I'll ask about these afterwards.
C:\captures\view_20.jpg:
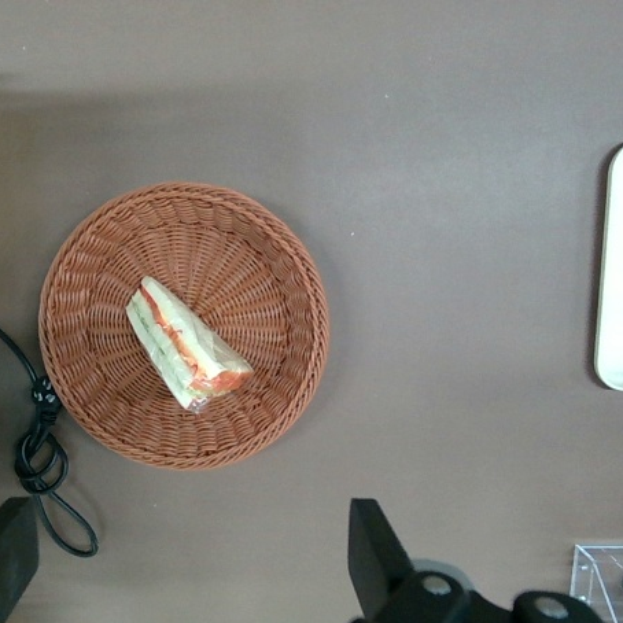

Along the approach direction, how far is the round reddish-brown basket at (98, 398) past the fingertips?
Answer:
402 mm.
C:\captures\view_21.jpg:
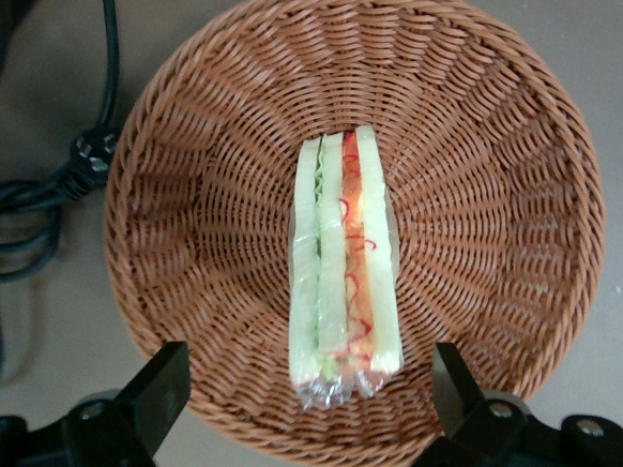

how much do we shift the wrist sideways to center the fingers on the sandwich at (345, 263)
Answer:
Right 12 mm.
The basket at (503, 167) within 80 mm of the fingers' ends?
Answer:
No.
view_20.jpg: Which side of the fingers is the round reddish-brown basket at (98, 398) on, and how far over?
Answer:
Left 135 mm.
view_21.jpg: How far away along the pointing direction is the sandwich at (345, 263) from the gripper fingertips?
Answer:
42 mm.
